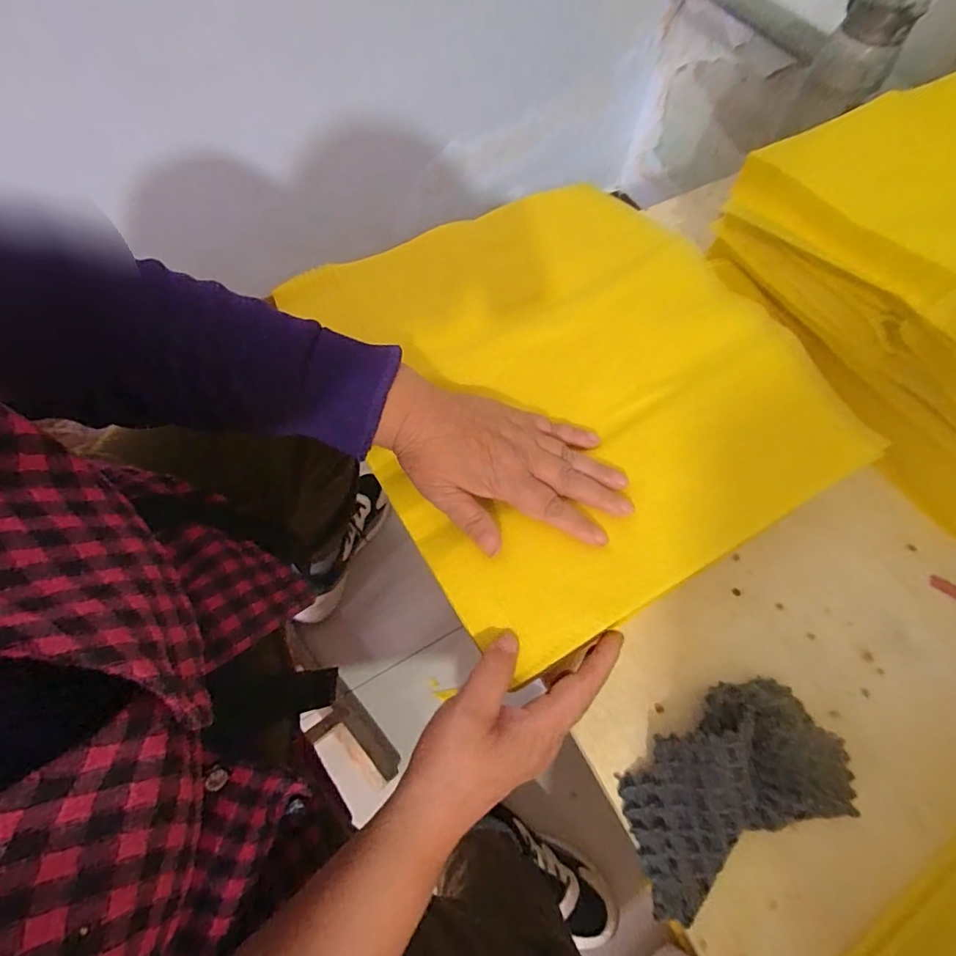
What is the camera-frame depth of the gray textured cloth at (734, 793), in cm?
30.5
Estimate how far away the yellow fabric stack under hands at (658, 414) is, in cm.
37.9
